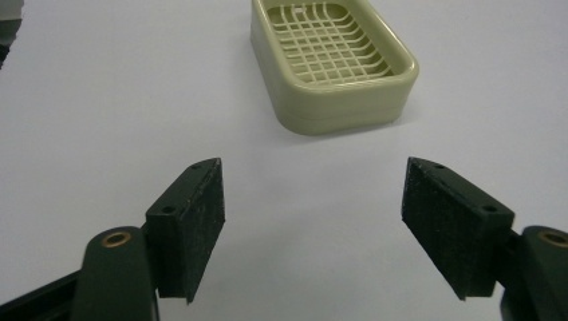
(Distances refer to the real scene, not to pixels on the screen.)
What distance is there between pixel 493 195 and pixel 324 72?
120mm

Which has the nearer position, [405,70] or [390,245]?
[390,245]

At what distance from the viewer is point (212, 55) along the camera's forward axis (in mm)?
217

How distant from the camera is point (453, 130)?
0.613ft

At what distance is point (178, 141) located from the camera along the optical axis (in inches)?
6.63

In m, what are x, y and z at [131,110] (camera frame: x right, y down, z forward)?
(-0.095, -0.031, 0.180)

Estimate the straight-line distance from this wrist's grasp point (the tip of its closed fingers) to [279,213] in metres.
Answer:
0.04

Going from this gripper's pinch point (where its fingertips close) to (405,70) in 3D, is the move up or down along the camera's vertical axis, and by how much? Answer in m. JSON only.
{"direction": "up", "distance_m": 0.061}

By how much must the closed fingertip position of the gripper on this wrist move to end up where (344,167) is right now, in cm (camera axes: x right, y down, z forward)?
(2.5, -0.3, 5.1)

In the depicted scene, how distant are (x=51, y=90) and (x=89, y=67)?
0.093ft

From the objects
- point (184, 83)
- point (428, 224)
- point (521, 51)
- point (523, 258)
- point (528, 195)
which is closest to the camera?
point (523, 258)

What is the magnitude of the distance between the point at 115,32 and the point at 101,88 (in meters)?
0.07

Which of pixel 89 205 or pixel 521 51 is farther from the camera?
pixel 521 51

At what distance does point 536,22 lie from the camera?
277 mm

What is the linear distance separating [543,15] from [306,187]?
31.8 centimetres

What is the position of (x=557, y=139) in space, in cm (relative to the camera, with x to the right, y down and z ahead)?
(17.8, -1.4, 18.7)

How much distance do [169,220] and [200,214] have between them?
0.042 feet

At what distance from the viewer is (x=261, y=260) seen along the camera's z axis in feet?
0.43

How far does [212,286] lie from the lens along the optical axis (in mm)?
124

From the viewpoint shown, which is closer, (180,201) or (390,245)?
(180,201)

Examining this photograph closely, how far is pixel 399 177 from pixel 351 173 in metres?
0.03

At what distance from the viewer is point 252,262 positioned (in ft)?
0.43

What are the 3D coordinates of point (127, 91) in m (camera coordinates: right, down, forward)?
(-0.102, -0.045, 0.190)

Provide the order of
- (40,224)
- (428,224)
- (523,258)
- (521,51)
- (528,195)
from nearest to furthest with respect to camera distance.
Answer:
(523,258) < (428,224) < (40,224) < (528,195) < (521,51)

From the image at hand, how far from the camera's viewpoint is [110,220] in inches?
5.45

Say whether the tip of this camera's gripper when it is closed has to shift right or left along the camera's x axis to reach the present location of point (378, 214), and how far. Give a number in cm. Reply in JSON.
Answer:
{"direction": "right", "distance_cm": 3.9}

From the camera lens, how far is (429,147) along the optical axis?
177 millimetres
